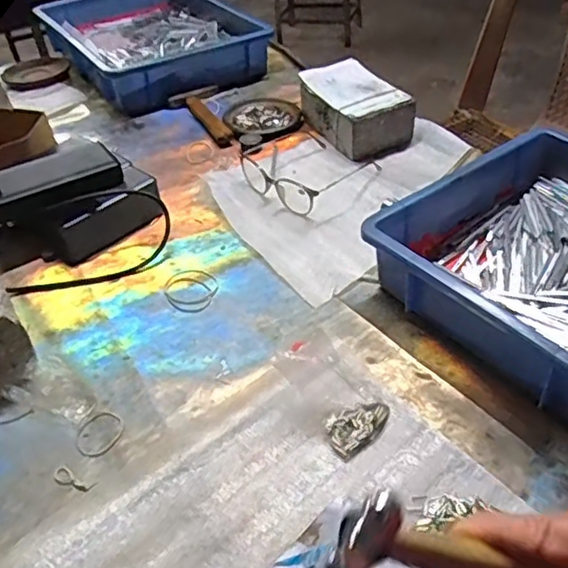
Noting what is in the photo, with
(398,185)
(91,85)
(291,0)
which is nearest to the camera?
(398,185)

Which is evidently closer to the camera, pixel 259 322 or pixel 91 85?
pixel 259 322

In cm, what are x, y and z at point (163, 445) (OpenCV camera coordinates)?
(-9.5, 12.7, 48.4)

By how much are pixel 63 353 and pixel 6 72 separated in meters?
0.702

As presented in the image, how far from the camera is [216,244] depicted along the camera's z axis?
0.674 m

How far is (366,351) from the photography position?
21.84 inches

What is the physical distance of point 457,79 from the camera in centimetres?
199.3

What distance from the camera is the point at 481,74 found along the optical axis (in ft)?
3.582

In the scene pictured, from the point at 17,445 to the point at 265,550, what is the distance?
22.1 cm

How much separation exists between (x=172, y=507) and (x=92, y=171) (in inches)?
15.18

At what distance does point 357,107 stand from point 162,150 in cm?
27.2

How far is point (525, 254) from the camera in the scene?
603 mm

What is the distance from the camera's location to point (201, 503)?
0.445 meters

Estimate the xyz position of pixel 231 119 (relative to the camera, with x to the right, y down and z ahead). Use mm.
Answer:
(-74, -233, 858)

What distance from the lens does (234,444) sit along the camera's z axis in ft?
1.575

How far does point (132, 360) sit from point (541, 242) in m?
0.419

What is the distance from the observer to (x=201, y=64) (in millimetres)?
918

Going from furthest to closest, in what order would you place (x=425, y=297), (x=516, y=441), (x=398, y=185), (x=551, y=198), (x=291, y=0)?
(x=291, y=0)
(x=398, y=185)
(x=551, y=198)
(x=425, y=297)
(x=516, y=441)

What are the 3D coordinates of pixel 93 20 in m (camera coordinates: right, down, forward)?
(-0.354, -0.492, 1.136)

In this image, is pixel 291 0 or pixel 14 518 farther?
pixel 291 0

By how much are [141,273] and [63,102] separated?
455mm

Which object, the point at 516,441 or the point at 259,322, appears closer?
the point at 516,441

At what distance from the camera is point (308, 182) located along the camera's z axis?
29.36 inches
